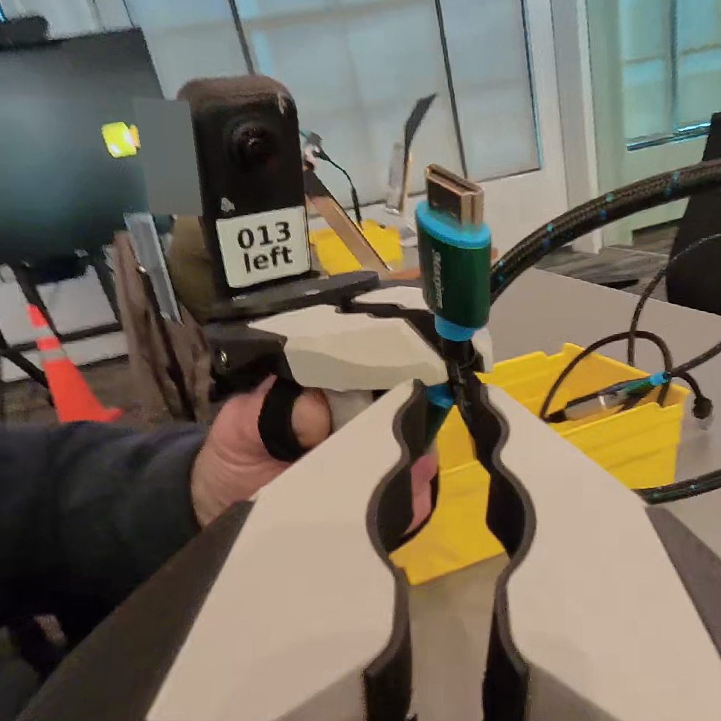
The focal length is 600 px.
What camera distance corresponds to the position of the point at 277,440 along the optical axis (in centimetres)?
21.6

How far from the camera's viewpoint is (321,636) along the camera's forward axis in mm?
70

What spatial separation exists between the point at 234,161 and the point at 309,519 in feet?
0.667

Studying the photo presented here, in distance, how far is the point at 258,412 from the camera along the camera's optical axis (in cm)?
23.3

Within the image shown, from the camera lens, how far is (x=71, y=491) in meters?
0.382

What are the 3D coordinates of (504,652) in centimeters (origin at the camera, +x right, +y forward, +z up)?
(1.7, 6.6, -3.6)

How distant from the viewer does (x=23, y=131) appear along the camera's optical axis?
3557 millimetres

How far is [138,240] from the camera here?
1.979m

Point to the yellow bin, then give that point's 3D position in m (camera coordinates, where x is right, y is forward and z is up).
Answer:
(601, 437), at (0.204, 0.473, -0.068)

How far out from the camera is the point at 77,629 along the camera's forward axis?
0.450 meters

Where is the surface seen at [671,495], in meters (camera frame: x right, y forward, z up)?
(0.106, 0.185, -0.047)

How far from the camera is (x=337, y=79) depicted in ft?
16.919
